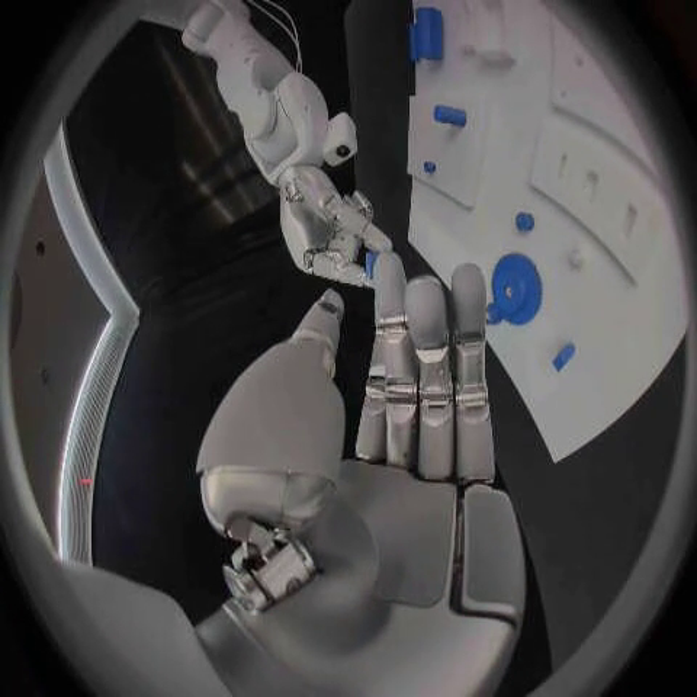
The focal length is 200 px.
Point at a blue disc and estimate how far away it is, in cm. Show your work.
Location: (516, 283)
Edge pixels: (517, 254), (517, 324)
Size in pixels = 324 - 254 = 70 px
True size ≈ 5.7 cm
Depth = focal length × true size / size in pixels = 200 × 5.7 / 70 = 16.3 cm
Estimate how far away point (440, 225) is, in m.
0.258
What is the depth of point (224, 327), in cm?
84.0
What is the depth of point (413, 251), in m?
0.363
